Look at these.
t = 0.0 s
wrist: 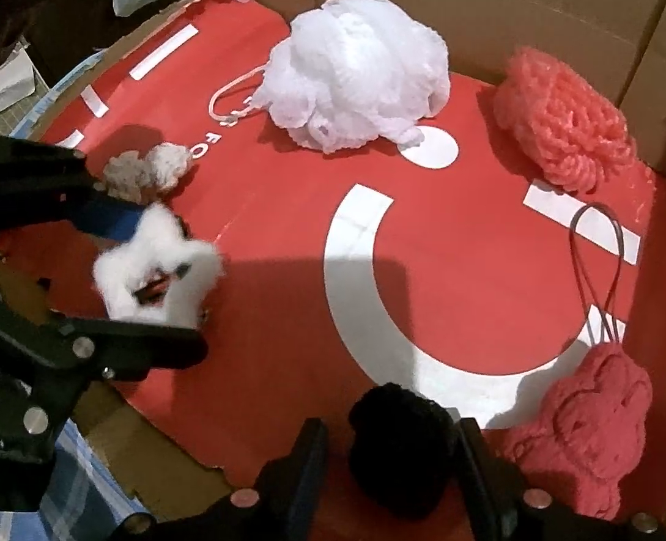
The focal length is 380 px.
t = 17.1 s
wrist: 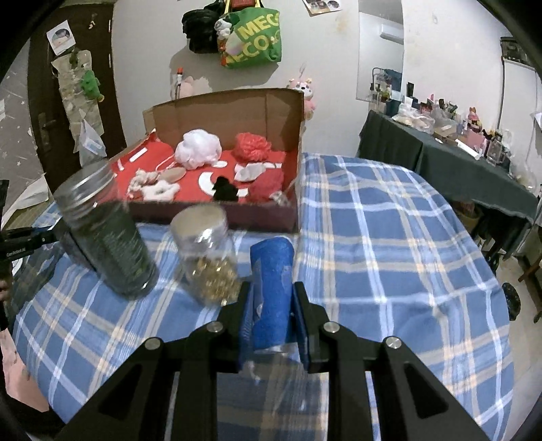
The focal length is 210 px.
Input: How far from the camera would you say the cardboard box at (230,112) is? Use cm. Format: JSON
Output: {"estimate_cm": 37}
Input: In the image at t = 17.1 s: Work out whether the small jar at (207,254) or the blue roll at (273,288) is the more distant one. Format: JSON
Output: {"estimate": "small jar"}
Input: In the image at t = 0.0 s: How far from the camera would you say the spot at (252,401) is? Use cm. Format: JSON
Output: {"estimate_cm": 13}
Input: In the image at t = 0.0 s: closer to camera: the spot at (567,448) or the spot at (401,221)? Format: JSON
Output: {"estimate": "spot at (567,448)"}
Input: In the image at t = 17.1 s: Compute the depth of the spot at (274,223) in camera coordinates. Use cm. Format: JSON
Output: {"estimate_cm": 22}
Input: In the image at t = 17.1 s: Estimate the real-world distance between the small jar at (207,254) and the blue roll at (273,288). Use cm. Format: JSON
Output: {"estimate_cm": 5}
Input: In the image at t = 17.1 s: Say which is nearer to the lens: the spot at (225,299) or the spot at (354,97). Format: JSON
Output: {"estimate": "spot at (225,299)"}
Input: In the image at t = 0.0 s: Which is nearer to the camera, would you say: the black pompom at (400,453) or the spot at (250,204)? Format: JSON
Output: {"estimate": "black pompom at (400,453)"}
